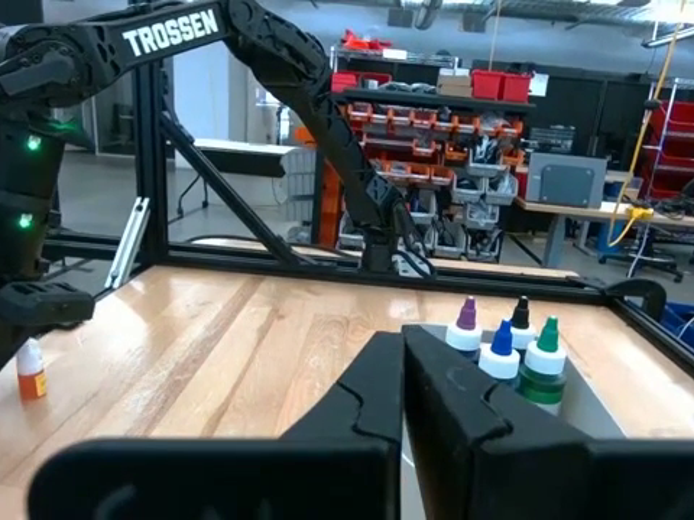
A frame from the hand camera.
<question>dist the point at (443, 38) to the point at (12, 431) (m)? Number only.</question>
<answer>4.84</answer>
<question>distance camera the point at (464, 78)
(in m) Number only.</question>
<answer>2.15</answer>
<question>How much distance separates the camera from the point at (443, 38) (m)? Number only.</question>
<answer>4.46</answer>
